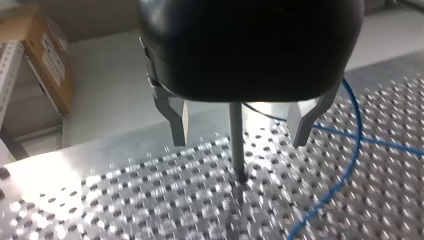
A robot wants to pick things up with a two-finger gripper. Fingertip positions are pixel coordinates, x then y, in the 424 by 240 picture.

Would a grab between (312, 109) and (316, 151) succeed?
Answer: No

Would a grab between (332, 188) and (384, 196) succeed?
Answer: No

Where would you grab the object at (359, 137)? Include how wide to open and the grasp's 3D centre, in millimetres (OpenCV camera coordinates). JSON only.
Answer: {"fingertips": [[340, 116], [367, 176]], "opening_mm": 86, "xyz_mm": [138, 14, 308]}

